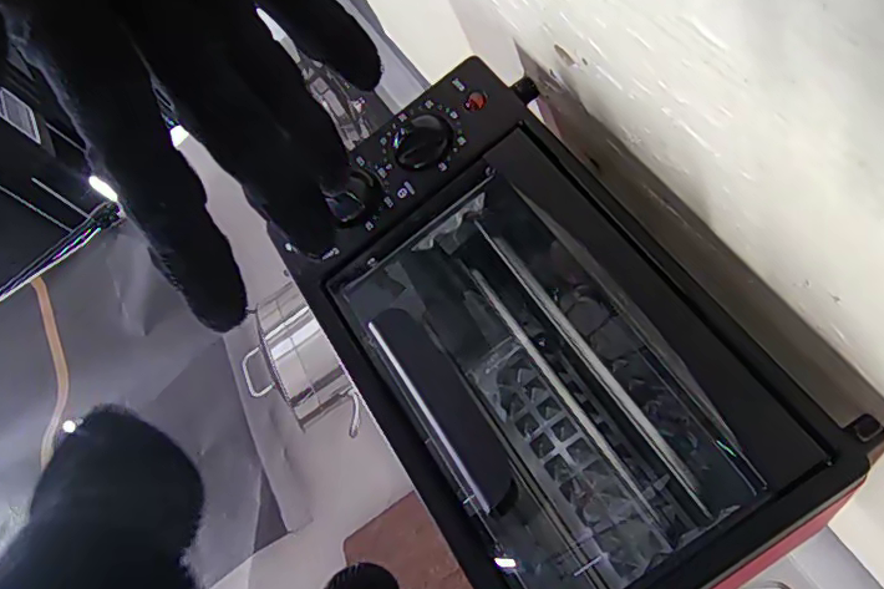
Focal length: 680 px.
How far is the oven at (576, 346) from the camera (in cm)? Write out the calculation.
True size ≈ 16.9 cm
Edge pixels: (421, 497), (670, 256)
Apparent size = √((670 - 421)² + (497 - 256)²) = 347 px
Depth = focal length · true size / apparent size = 680 · 16.9 / 347 = 33.1 cm
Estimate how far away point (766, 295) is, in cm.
34.0
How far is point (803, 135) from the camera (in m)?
0.232
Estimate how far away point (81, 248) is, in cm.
103.0
